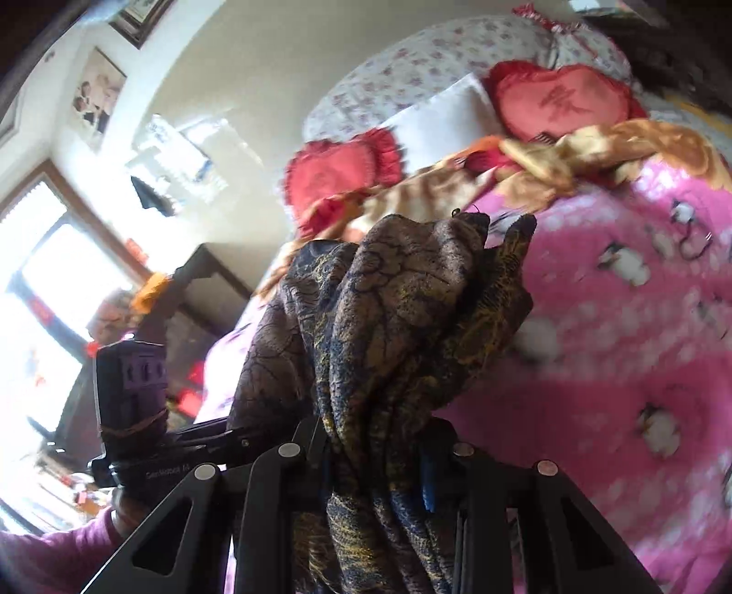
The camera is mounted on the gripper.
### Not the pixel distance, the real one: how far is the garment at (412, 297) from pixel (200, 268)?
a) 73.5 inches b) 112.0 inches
a)

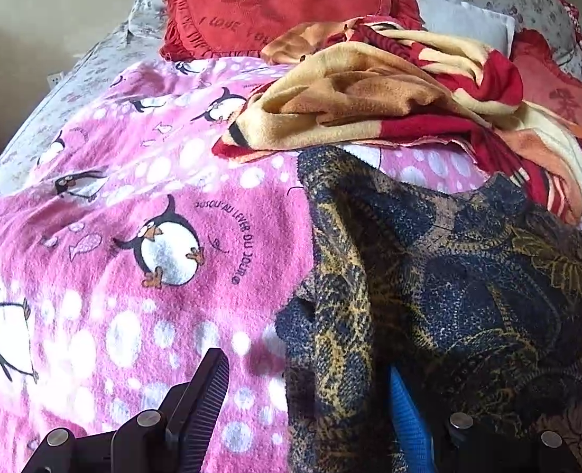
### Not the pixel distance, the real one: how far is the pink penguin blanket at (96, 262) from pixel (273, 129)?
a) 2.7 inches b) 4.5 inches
b)

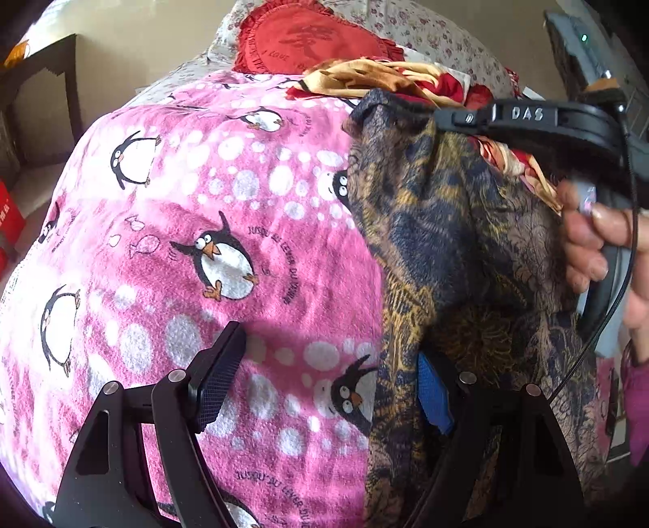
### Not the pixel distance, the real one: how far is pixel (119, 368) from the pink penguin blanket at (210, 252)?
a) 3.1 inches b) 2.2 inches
a)

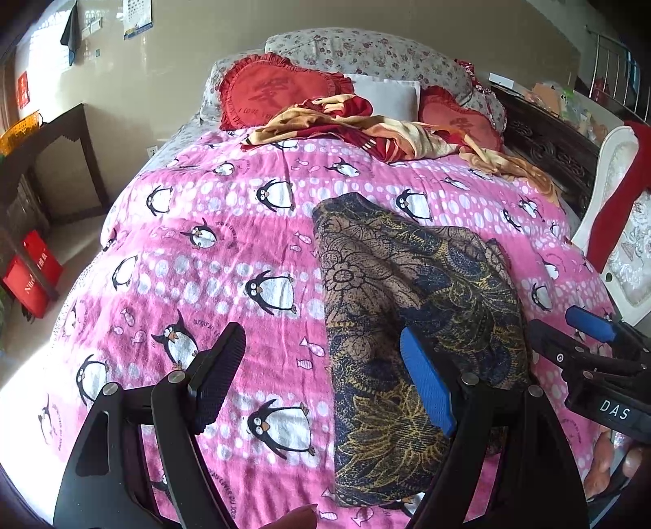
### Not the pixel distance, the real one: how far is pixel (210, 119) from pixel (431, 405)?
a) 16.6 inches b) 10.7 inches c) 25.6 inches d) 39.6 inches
d)

